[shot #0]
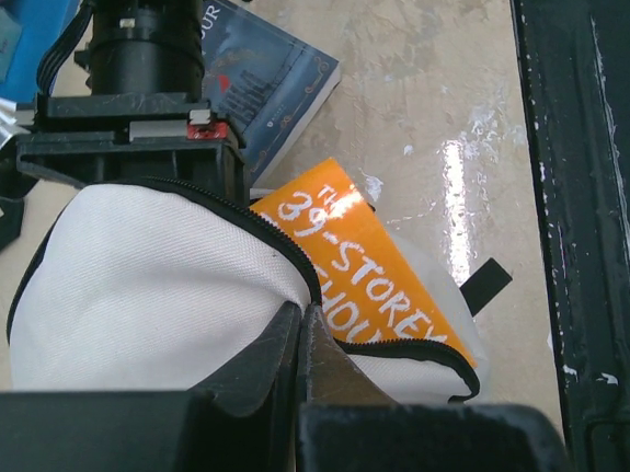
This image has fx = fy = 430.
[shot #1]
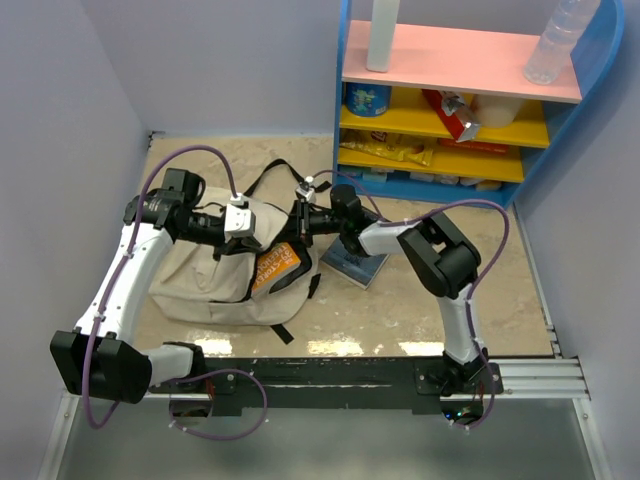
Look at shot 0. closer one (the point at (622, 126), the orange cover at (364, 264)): The orange cover at (364, 264)
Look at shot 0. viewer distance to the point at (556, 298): 34.1 centimeters
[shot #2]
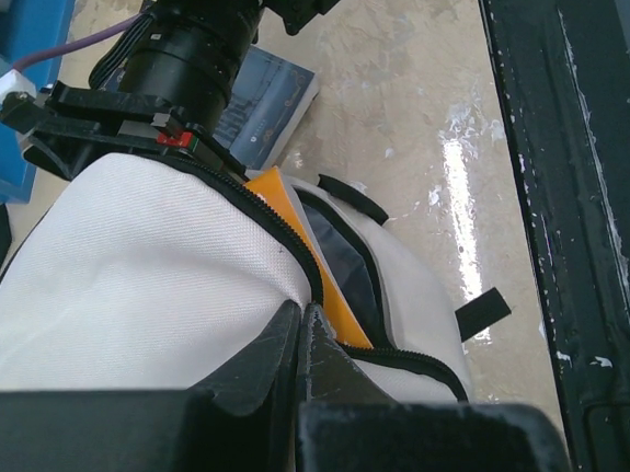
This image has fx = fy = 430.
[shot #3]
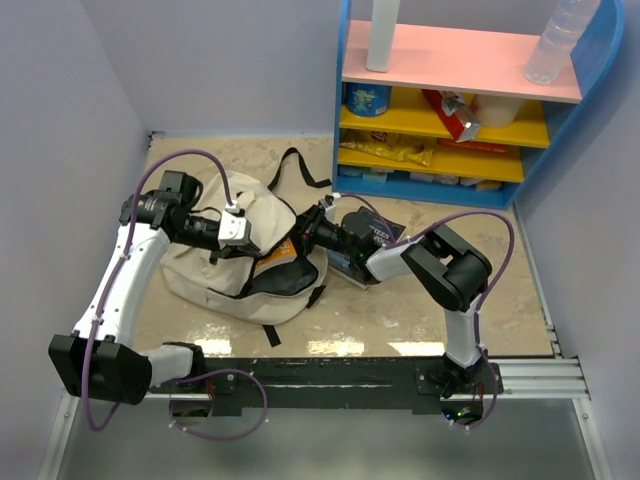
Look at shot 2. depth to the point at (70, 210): 16.5 centimeters
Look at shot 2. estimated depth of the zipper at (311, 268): 15.4 centimeters
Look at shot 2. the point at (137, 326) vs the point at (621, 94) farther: The point at (621, 94)
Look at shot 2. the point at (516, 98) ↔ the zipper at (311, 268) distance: 33.4 centimeters
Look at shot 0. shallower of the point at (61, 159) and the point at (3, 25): The point at (61, 159)
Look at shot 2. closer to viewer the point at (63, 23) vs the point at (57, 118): The point at (57, 118)
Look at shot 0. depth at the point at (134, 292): 15.3 centimeters
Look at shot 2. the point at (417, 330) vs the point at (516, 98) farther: The point at (516, 98)
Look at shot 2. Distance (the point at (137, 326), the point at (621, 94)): 43.2 centimeters
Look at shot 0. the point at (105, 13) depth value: 21.8 centimeters
